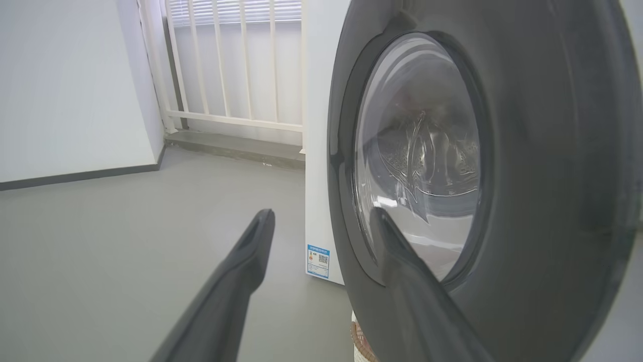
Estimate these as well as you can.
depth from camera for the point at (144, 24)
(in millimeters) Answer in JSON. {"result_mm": 1290}
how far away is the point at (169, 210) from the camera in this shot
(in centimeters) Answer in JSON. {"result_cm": 102.9}
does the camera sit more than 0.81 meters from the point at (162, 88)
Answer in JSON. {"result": true}
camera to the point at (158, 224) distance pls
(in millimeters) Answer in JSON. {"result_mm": 942}
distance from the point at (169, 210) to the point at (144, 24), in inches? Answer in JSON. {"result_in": 41.9}
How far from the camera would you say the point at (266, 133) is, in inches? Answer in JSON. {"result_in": 59.4}
